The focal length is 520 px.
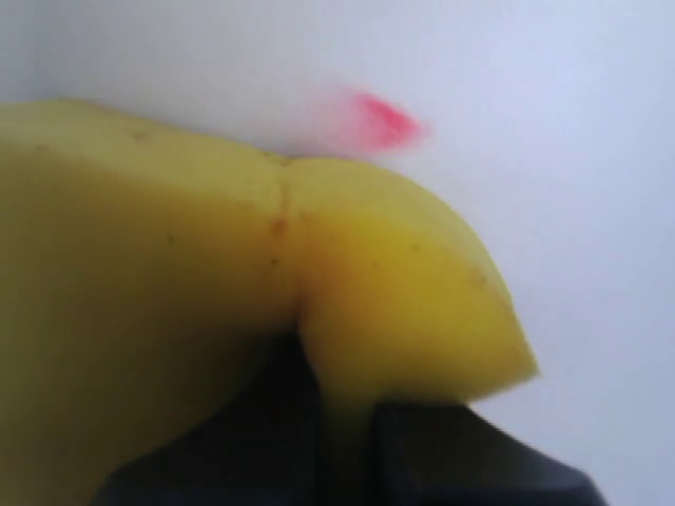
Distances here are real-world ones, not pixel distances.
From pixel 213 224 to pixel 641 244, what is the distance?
0.106 metres

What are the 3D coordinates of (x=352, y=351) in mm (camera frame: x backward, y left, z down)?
(-90, -3, 21)

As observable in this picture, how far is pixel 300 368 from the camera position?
0.100 m

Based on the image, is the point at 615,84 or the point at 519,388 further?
the point at 519,388

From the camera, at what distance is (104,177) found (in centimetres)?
10.0

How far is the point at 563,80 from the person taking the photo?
0.387 feet

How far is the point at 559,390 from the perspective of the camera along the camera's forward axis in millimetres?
150

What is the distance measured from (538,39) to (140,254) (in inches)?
3.76

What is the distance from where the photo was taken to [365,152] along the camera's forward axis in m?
0.125

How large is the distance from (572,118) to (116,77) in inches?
4.15

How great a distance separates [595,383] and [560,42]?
94mm

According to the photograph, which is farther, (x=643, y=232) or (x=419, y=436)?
(x=643, y=232)

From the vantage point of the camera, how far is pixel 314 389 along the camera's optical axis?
89mm

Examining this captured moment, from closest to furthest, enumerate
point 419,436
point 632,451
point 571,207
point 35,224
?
point 419,436 < point 35,224 < point 571,207 < point 632,451

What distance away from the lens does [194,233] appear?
0.100 m

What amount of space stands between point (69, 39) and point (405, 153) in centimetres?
8.0

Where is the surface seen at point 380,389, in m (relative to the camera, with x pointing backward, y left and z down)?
(-0.088, -0.007, 0.027)

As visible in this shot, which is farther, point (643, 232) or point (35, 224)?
point (643, 232)

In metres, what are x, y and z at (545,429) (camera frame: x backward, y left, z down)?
(-0.155, -0.062, 0.058)

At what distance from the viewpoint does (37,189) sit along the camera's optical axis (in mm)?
101

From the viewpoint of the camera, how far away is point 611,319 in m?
0.141

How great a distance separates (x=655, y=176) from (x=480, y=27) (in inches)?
2.21

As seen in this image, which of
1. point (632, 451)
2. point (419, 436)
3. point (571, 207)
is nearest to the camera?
point (419, 436)
